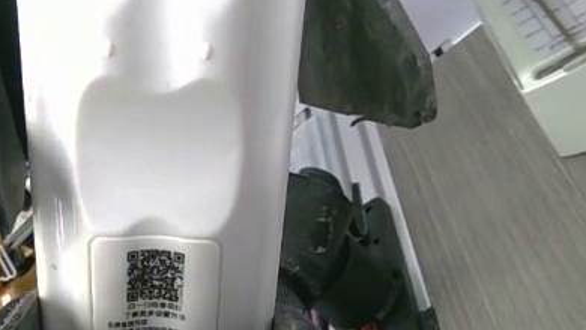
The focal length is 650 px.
Input: What depth would a depth sensor at the camera report for the point at (407, 326)? (in meters) Just the number.
Output: 0.486
Input: Camera-wise, the point at (553, 161) or the point at (86, 27), which is closer?
Output: point at (86, 27)
Input: Please tell me the depth of the point at (370, 18) as seen from the camera. (in meters) Just the number.
Output: 0.132
Input: Distance of the point at (35, 129) from the lens? (in meters) Just the number.
Output: 0.108
Input: Camera distance of the point at (583, 102)? (in meters) Just the number.
Output: 0.457
Input: Depth estimate for the point at (307, 288), please. (in meters) Just the number.
Output: 0.449
